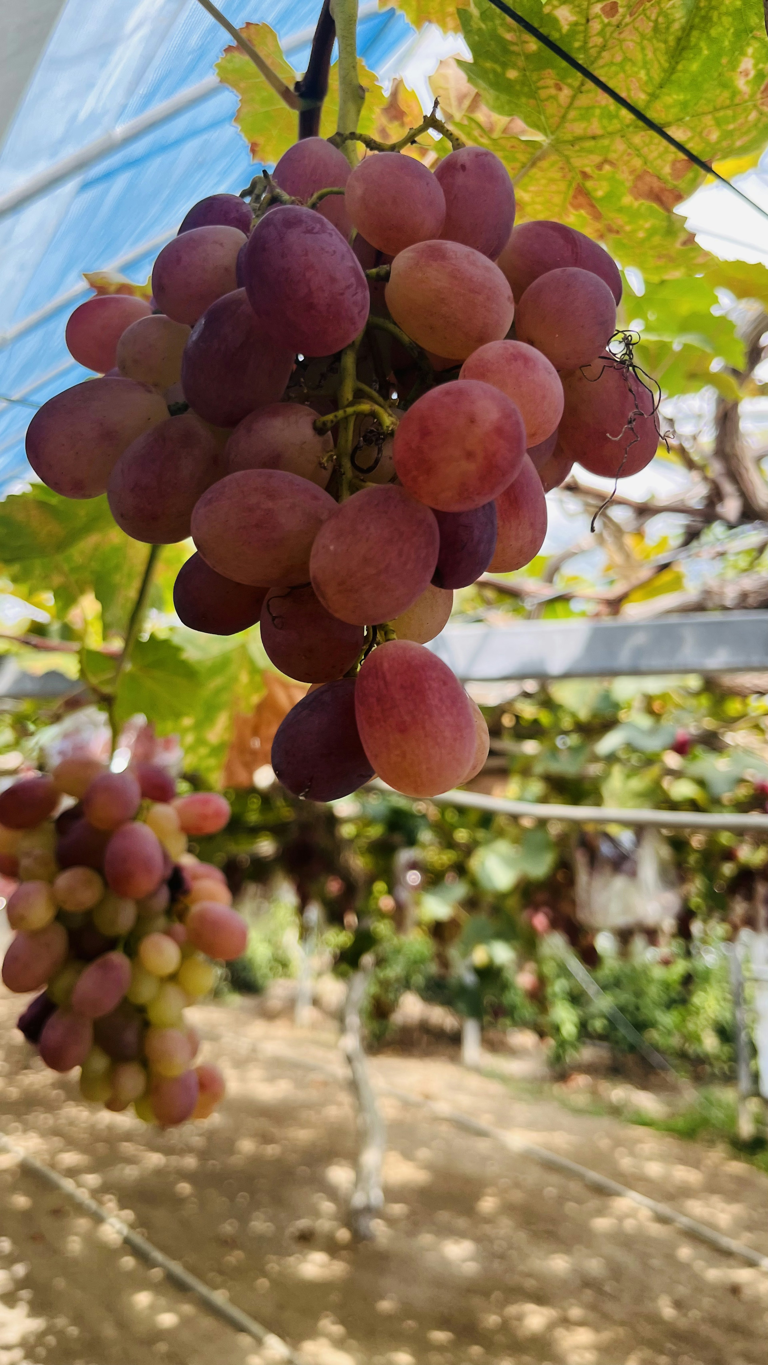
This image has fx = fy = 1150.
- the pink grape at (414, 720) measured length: 3cm
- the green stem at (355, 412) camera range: 20cm
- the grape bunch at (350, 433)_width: 12cm
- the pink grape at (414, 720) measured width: 2cm
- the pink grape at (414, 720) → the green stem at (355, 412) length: 5cm
